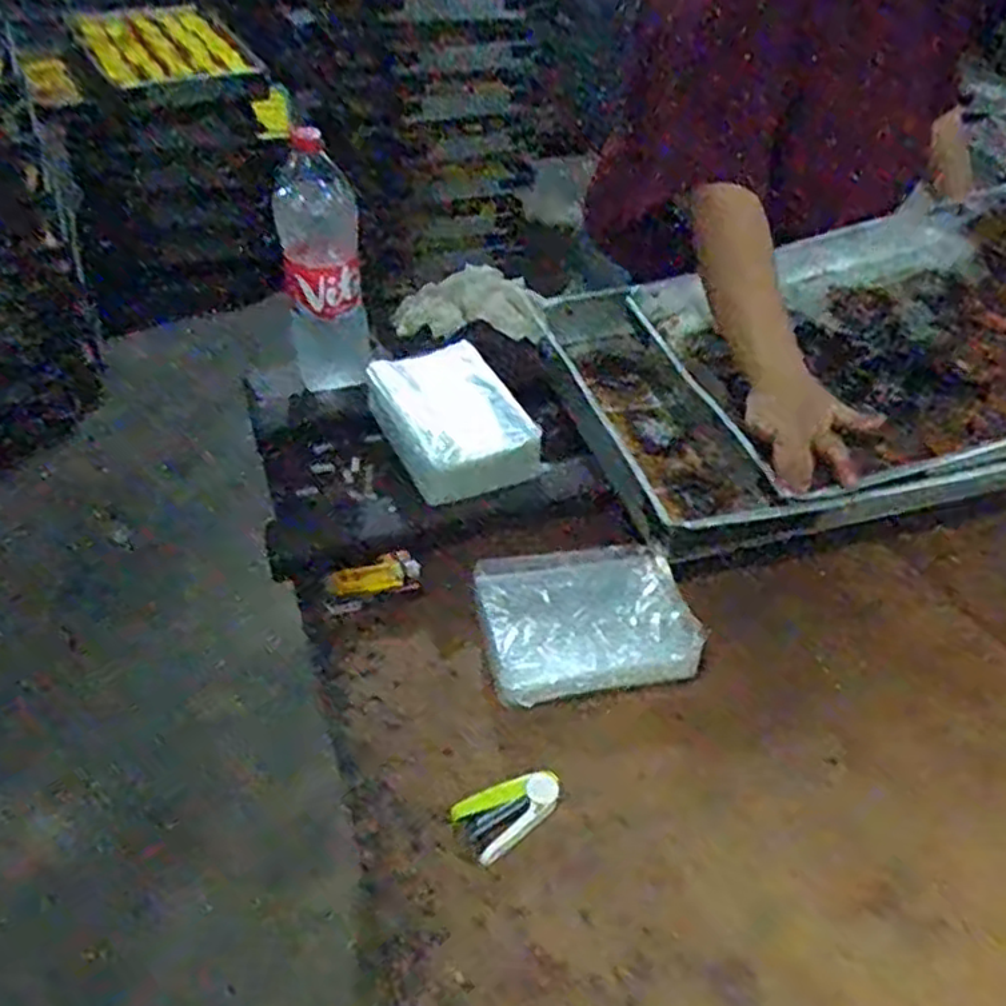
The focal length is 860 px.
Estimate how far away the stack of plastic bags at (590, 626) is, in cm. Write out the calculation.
Opposite edges: (486, 658), (698, 619)
Real size ≈ 20.1 cm
Size in the image = √((698 - 486)² + (658 - 619)²) = 216 px
Depth = focal length · real size / size in the image = 860 · 20.1 / 216 = 80.0 cm
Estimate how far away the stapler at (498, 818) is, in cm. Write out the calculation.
Opposite edges: (466, 840), (557, 775)
Real size ≈ 8.9 cm
Size in the image = √((557 - 466)² + (840 - 775)²) = 112 px
Depth = focal length · real size / size in the image = 860 · 8.9 / 112 = 68.3 cm
